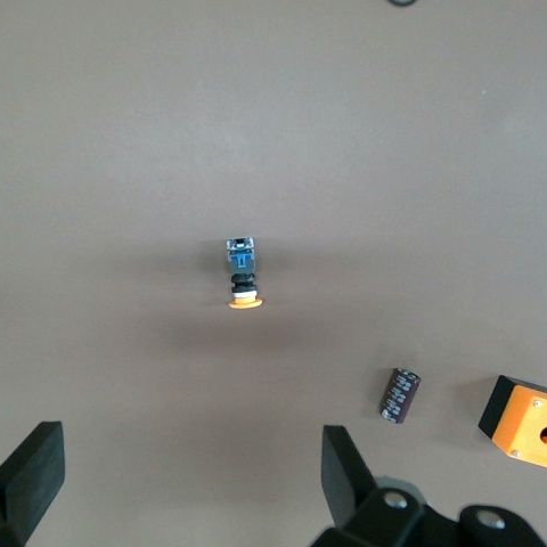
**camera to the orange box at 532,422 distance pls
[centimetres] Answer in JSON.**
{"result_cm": 50}

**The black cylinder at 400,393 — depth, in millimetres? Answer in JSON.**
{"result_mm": 533}

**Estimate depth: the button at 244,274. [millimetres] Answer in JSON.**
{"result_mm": 507}

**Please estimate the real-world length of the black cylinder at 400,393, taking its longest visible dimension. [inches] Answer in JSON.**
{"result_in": 3}

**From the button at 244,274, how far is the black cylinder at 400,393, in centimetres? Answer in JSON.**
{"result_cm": 24}

